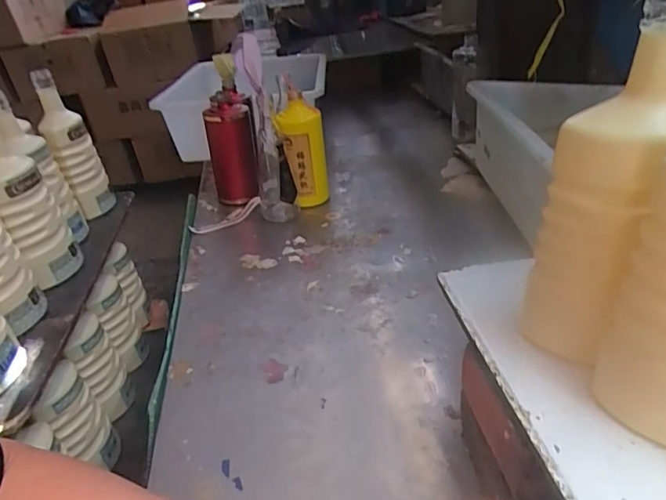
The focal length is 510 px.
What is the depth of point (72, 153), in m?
0.798
